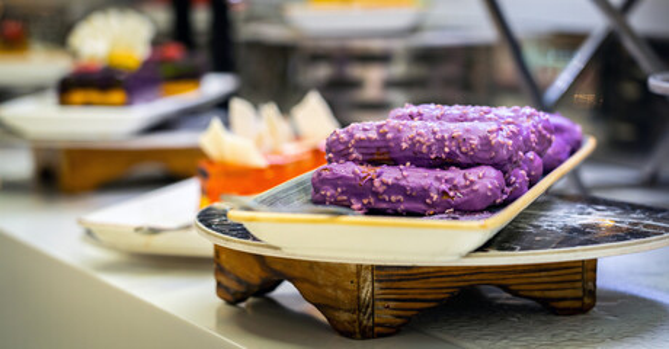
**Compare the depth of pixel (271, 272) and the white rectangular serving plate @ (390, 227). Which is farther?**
Pixel (271, 272).

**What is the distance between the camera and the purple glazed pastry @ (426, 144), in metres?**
0.867 m.

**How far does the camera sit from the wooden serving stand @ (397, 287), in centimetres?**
87.5 cm.

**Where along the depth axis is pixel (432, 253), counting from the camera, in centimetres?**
80.9 cm.

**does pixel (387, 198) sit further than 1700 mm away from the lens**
No.

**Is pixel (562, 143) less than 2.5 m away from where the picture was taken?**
Yes.

